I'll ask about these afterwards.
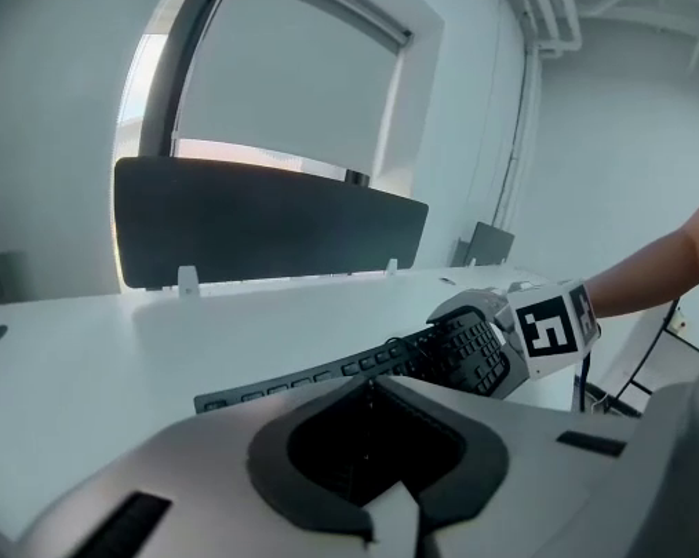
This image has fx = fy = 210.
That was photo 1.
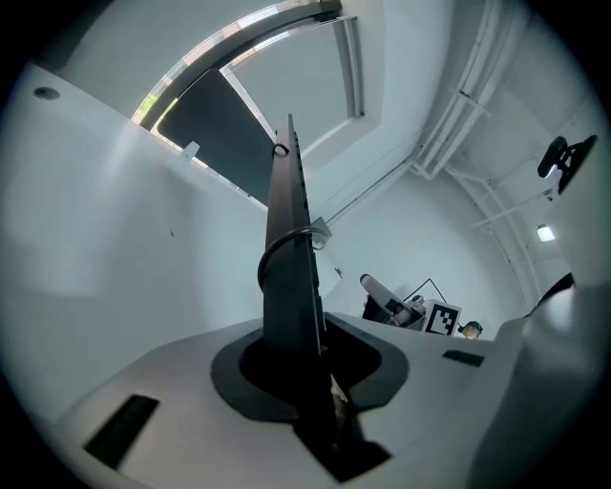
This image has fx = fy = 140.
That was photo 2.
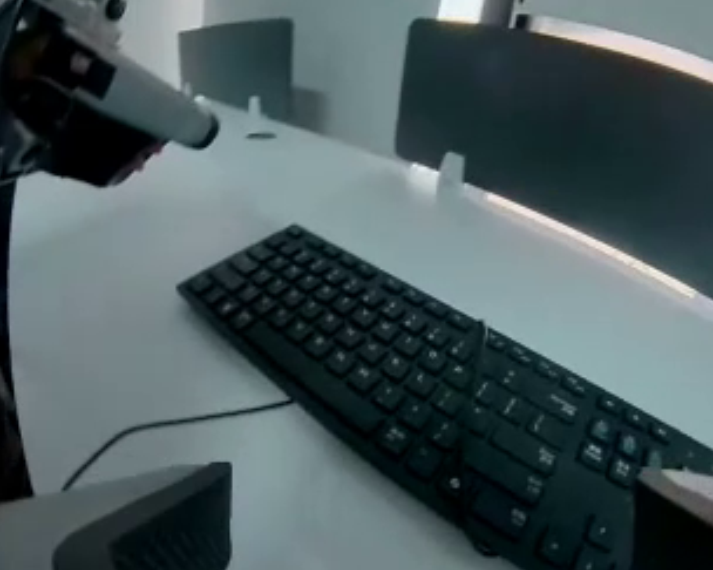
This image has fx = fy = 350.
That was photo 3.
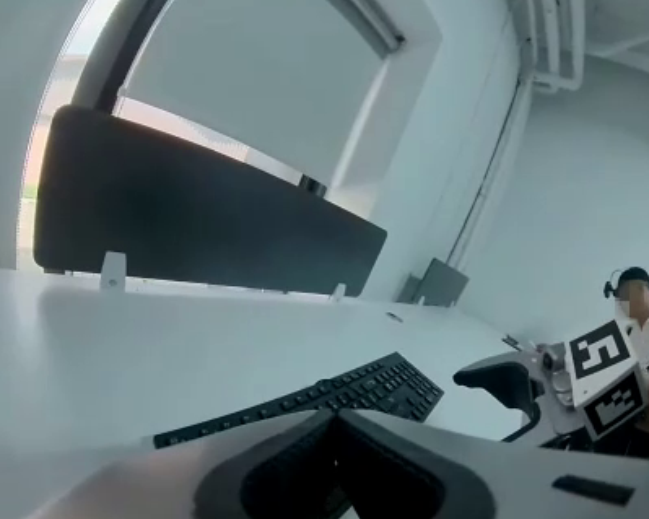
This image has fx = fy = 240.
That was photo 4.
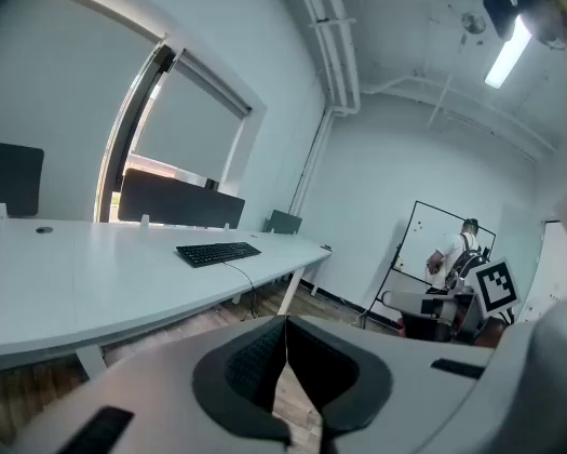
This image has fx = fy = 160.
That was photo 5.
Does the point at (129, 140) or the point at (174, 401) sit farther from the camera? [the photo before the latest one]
the point at (129, 140)

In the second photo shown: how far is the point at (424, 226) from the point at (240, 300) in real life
2497 mm

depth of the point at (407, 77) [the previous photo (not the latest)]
757 mm

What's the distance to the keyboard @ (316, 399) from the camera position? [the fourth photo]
252 mm

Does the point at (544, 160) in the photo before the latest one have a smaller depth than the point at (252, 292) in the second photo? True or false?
false

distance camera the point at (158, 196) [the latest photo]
650 mm

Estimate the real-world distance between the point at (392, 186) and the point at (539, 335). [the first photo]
714 mm

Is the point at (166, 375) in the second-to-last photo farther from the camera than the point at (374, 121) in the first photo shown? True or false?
false

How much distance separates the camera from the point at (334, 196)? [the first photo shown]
448 mm

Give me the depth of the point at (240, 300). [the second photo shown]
225 mm

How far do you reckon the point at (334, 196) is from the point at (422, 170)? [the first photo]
421 mm

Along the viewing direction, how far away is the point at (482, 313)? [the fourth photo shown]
1620 mm

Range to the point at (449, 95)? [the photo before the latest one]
843 mm

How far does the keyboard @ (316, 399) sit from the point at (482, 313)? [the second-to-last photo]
1834 mm

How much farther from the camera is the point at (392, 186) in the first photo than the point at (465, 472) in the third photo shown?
581 mm

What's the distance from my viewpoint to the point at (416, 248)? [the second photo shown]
1827 mm

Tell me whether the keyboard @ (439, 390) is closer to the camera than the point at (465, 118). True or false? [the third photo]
true

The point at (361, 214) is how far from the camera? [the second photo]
2074 mm

